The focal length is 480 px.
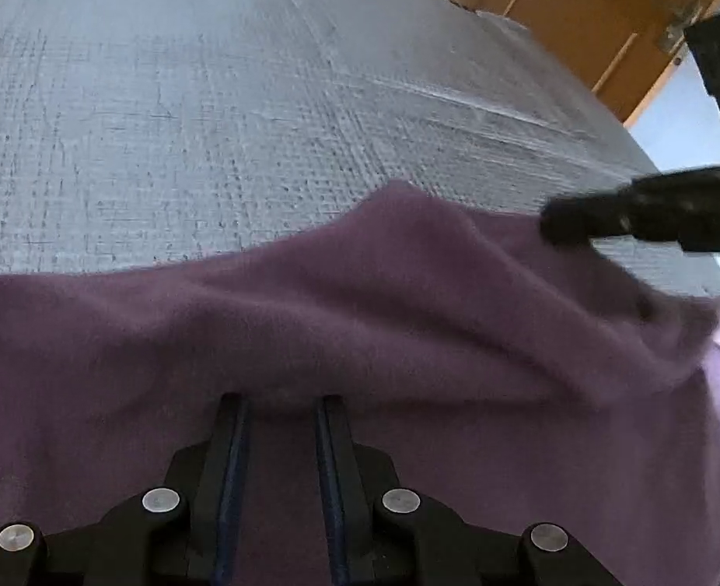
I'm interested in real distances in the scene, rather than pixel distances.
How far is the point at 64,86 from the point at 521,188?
0.253 meters

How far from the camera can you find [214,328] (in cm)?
11.5

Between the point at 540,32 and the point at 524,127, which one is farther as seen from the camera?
the point at 540,32

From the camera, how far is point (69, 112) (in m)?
0.162

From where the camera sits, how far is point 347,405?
130 millimetres

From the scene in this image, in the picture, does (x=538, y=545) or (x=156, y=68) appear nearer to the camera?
(x=538, y=545)

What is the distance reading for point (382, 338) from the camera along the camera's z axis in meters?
0.140

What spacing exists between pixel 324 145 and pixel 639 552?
0.232 m

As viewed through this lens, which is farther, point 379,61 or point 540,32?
point 540,32

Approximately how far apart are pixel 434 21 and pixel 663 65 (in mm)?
934

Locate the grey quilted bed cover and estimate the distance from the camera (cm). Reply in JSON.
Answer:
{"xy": [135, 100], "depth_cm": 18.2}

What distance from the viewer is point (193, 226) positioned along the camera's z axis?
6.18 inches

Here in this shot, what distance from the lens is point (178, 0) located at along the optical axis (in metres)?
0.254

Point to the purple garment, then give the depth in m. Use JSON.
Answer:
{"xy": [57, 372], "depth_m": 0.096}

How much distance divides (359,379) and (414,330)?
0.028 m

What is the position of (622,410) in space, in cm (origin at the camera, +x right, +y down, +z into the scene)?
(12.0, 5.2, 19.0)

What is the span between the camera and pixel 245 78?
8.80 inches

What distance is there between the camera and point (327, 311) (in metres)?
0.137

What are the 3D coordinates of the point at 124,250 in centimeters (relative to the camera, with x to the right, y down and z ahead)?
(-7.5, -1.4, 14.0)
